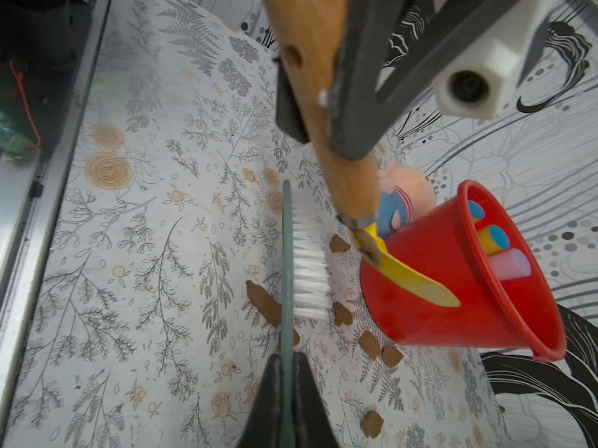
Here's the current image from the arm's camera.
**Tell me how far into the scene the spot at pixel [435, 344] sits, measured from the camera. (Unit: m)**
0.356 m

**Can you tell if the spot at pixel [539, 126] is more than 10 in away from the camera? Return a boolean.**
True

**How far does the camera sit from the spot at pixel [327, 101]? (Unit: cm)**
7.3 cm

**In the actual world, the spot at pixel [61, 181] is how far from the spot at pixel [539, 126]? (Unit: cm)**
81.9 cm

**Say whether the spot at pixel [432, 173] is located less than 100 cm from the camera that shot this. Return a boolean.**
True

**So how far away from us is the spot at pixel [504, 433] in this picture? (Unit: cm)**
49.5 cm

